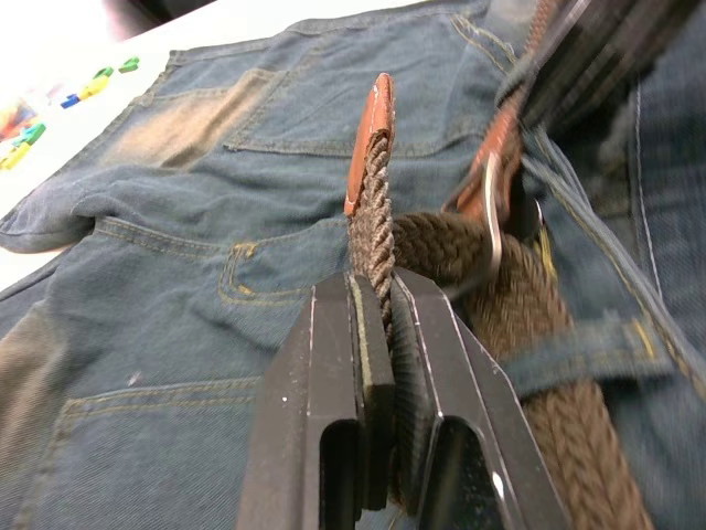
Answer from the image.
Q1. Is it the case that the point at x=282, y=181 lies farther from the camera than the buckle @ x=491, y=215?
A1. Yes

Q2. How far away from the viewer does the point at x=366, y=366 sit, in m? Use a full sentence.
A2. The camera sees the point at x=366, y=366 at a depth of 0.064 meters.

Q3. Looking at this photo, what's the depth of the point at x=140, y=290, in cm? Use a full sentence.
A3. Along the camera's viewing axis, the point at x=140, y=290 is 23.4 centimeters out.

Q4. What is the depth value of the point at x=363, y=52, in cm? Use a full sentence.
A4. In this image, the depth of the point at x=363, y=52 is roughly 32.9 centimeters.

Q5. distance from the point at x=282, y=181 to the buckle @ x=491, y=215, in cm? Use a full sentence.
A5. Measured point to point, the point at x=282, y=181 and the buckle @ x=491, y=215 are 14.9 centimeters apart.

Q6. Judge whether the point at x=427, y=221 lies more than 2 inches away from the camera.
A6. Yes

